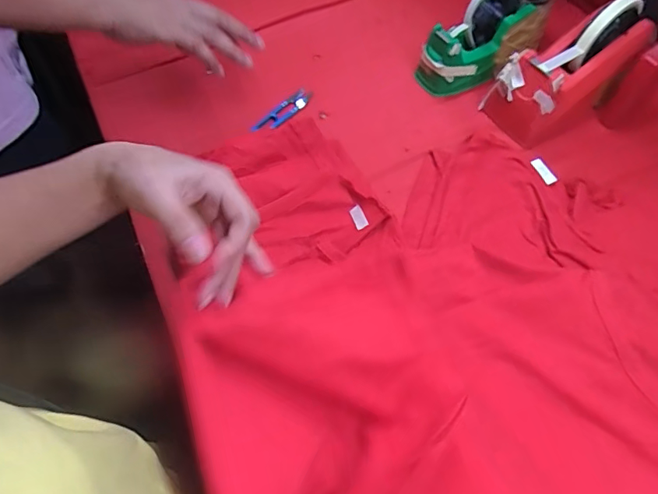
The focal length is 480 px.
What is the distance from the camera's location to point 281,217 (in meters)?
0.494

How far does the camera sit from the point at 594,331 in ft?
1.398

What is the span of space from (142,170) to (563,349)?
378 mm

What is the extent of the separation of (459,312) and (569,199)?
0.653ft

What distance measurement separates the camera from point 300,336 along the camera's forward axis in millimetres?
327

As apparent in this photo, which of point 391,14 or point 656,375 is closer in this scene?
point 656,375

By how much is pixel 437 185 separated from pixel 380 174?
66 millimetres

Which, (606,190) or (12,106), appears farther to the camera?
(12,106)

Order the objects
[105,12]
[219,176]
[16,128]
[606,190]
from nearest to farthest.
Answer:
[219,176]
[105,12]
[606,190]
[16,128]

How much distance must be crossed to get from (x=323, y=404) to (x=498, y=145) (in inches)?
14.41

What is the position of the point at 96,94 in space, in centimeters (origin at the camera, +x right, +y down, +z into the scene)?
(-31.2, -20.4, 63.7)

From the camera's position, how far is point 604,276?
44.0 centimetres

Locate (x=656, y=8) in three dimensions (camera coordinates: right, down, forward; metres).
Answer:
(0.366, -0.267, 0.532)

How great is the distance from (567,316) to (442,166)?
0.214 metres

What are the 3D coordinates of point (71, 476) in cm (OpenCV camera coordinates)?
(-12.3, 10.9, 22.7)

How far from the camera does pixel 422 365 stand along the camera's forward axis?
14.32 inches

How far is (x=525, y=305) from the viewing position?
0.440 m

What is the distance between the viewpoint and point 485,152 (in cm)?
54.8

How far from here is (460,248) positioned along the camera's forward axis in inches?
18.37

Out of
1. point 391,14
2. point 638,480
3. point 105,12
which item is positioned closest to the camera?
point 638,480

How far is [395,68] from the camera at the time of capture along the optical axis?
24.48 inches

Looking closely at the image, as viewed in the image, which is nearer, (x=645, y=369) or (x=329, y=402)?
(x=329, y=402)

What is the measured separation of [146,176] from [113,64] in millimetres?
410
